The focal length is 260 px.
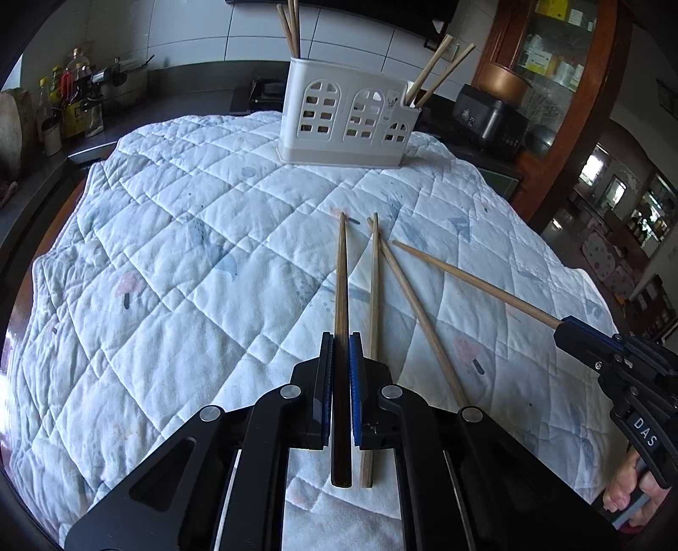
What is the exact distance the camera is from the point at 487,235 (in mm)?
318

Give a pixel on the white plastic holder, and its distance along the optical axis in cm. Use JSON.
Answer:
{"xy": [345, 119], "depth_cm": 29.3}

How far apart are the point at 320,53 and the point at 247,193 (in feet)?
3.063

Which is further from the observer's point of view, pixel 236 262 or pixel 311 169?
pixel 311 169

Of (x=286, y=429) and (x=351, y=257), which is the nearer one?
(x=286, y=429)

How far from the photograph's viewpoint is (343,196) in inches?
11.45

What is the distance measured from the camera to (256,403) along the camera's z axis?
0.072 meters

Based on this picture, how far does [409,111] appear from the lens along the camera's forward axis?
12.27 inches

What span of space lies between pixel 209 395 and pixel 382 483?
0.111 metres

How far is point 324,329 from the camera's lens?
173mm

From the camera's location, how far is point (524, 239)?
34.8 centimetres

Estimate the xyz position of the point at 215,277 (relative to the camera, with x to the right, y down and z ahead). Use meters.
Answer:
(-0.094, 0.002, 0.180)

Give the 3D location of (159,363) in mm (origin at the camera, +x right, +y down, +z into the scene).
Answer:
(-114, 55, 127)

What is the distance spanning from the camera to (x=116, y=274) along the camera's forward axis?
156 mm

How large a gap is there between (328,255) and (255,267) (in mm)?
62

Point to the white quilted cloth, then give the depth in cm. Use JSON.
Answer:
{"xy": [170, 254], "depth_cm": 18.2}

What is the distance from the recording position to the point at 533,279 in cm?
27.9

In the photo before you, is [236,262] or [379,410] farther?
[236,262]

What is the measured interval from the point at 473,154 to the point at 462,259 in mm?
706
